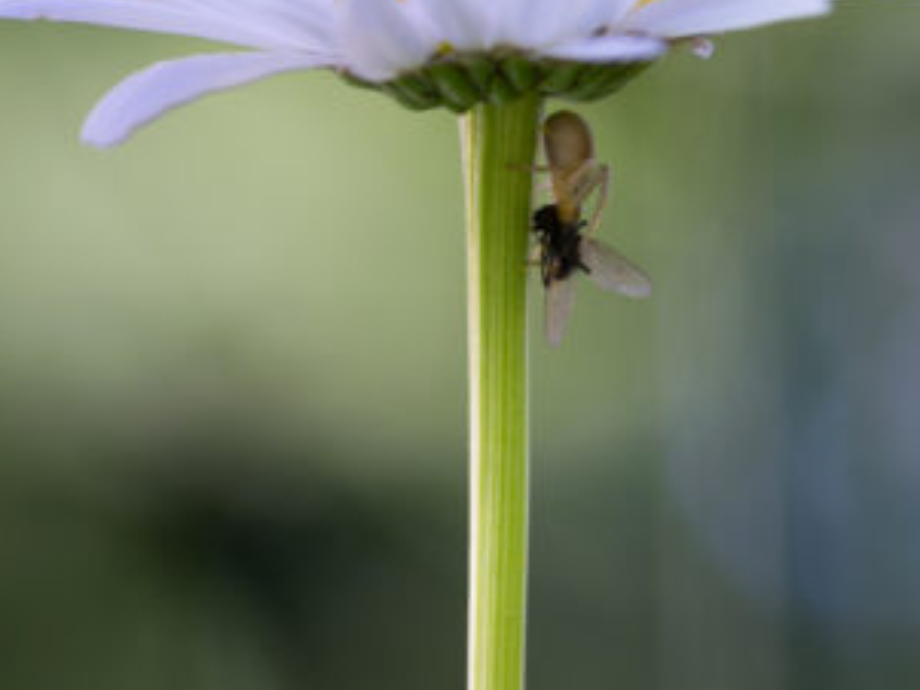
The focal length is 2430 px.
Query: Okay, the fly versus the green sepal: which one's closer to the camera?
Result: The green sepal.
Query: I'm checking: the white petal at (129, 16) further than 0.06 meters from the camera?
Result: Yes.
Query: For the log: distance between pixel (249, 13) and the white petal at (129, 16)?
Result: Approx. 0.005 meters.
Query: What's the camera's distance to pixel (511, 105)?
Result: Approx. 0.102 meters.
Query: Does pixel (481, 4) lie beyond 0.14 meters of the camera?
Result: No.
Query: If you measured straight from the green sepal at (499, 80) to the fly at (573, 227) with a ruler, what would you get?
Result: Approx. 0.024 meters.
